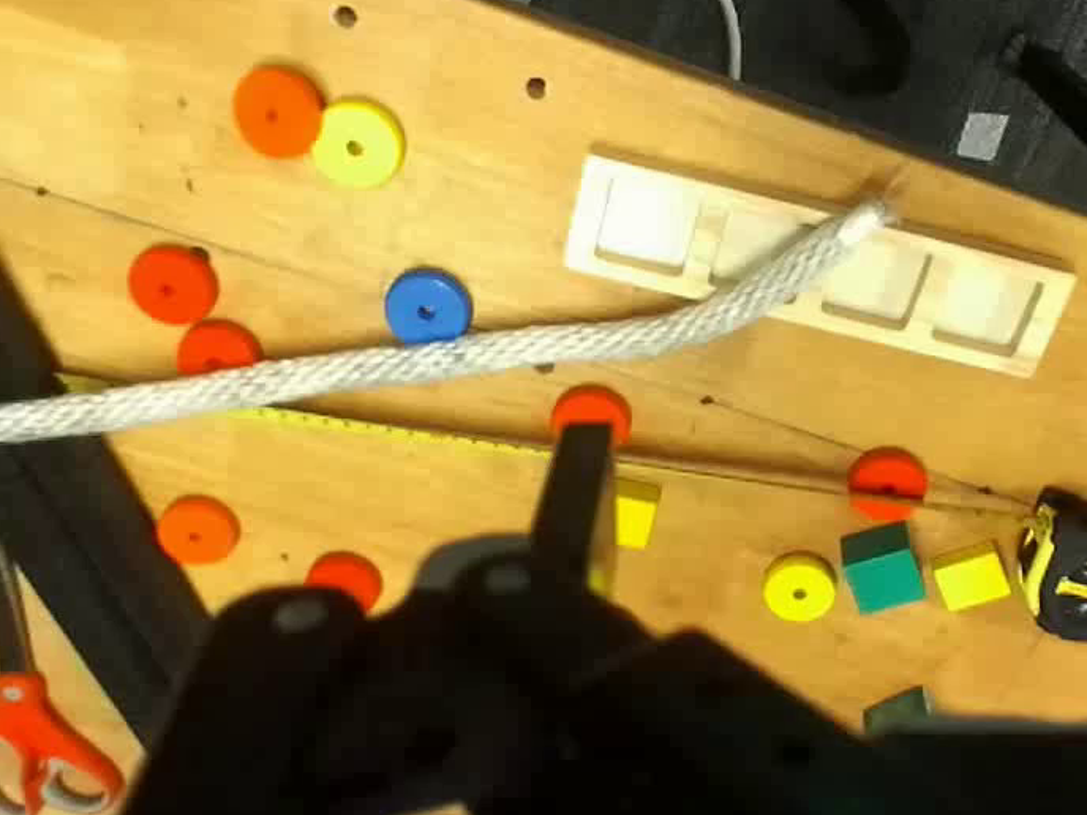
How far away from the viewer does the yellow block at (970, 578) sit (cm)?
57.5
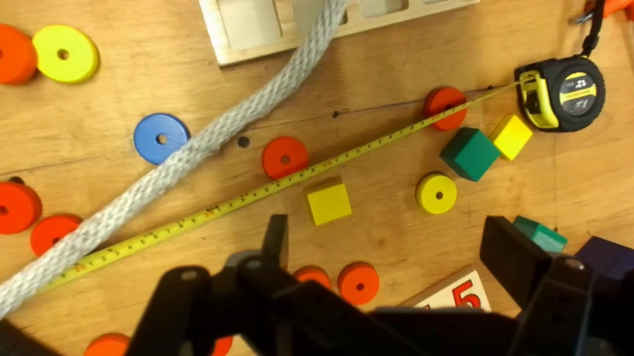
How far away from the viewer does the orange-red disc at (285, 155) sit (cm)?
28.7
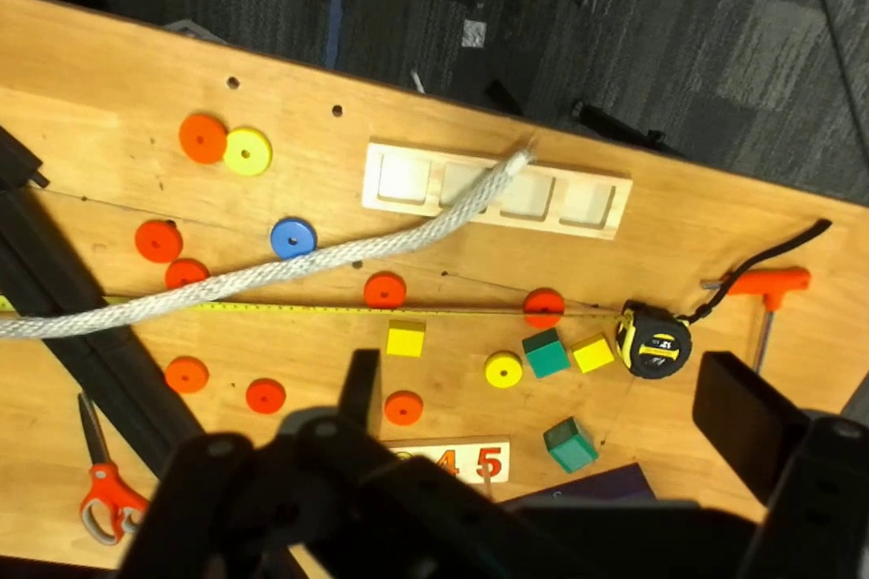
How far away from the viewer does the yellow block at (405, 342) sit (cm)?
53.7
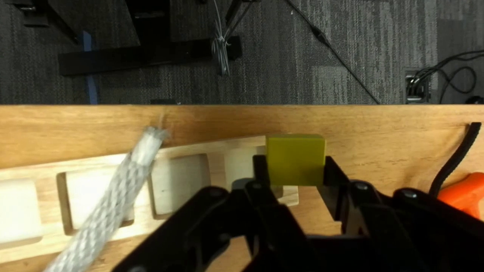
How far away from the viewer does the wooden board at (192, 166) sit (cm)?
19.0
